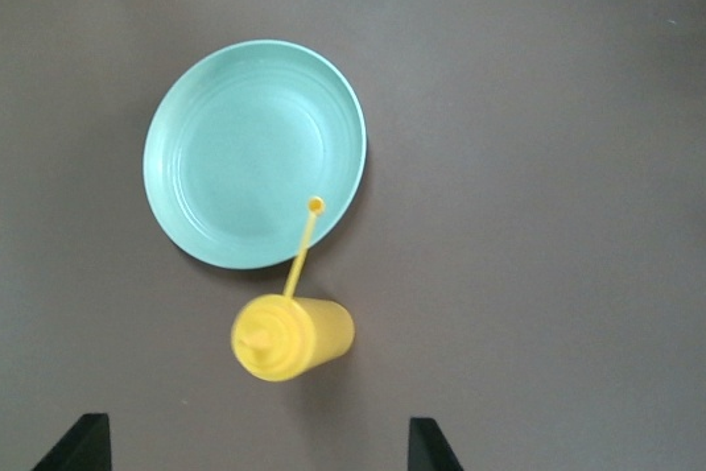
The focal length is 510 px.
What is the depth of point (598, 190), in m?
0.376
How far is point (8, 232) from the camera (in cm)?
51.5
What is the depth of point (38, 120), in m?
0.525
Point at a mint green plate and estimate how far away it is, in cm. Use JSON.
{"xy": [254, 152], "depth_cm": 44.9}
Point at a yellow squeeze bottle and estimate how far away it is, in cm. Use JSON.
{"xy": [290, 338], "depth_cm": 27.1}
